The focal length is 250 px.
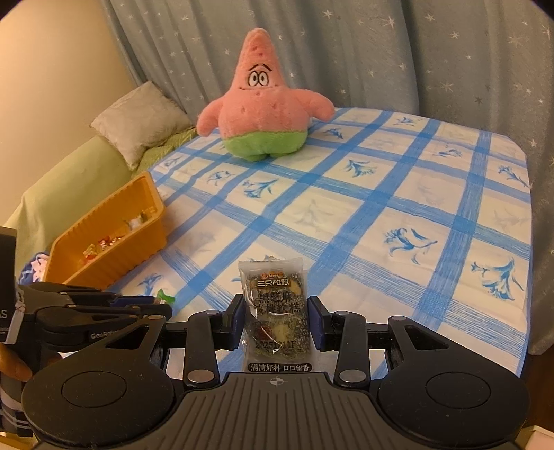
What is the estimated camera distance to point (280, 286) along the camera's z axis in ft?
0.465

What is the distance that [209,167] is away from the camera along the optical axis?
1.742 ft

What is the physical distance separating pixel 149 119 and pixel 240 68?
3.251ft

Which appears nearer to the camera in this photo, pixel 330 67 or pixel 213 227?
pixel 213 227

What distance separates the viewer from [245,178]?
0.448 metres

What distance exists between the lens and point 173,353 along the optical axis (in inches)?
9.23

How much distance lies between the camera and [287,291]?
140 mm

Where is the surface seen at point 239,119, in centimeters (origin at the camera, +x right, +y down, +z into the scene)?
(-6.1, -20.2, 40.0)

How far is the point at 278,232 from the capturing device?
331mm

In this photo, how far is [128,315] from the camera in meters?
0.188

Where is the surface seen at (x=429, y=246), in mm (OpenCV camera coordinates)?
(166, 7, 246)

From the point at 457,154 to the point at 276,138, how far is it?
31.8 centimetres

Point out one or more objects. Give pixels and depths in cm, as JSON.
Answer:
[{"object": "grey cushion", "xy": [139, 118], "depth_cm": 110.5}, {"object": "orange tray", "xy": [139, 239], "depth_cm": 33.6}]

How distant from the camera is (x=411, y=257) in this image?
245 millimetres

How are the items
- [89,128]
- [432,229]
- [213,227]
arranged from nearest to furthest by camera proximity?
[432,229]
[213,227]
[89,128]

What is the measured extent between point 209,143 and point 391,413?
70.6 cm

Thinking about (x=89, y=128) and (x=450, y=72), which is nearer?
(x=450, y=72)

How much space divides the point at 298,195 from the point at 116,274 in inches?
12.13
